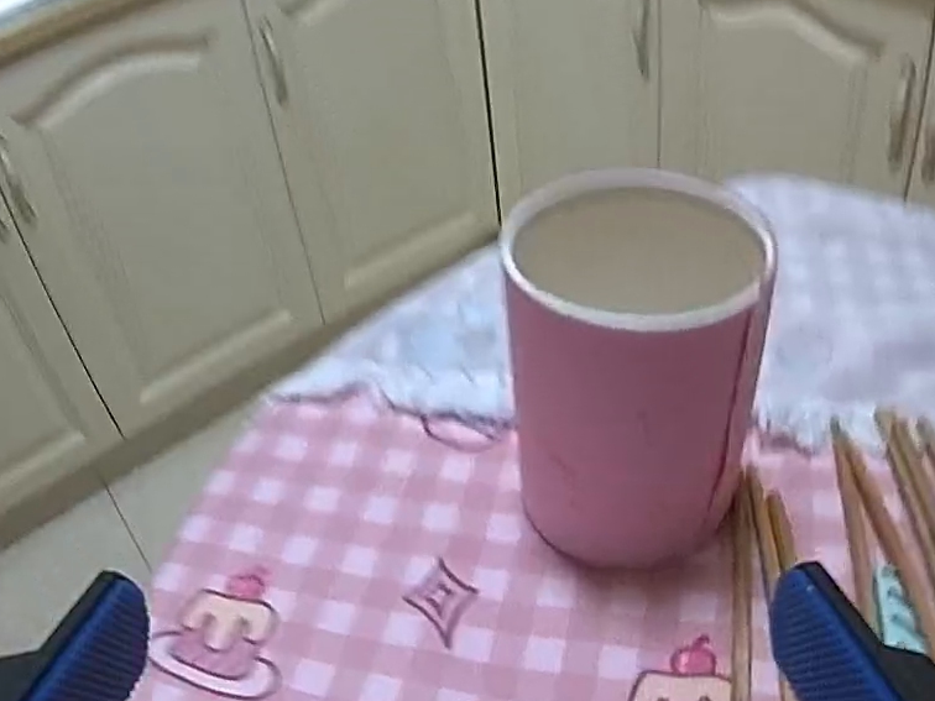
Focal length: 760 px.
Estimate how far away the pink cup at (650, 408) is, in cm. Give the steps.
Actual size ≈ 13.2 cm
Endpoints: (632, 170), (662, 563)
Size in pixels = √((662 − 632)² + (563 − 170)²) = 394 px
Distance from the camera = focal length × actual size ÷ size in pixels = 760 × 13.2 ÷ 394 = 25.5 cm
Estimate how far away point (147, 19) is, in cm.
92.5
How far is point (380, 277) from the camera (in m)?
1.448
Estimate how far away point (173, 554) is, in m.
0.279
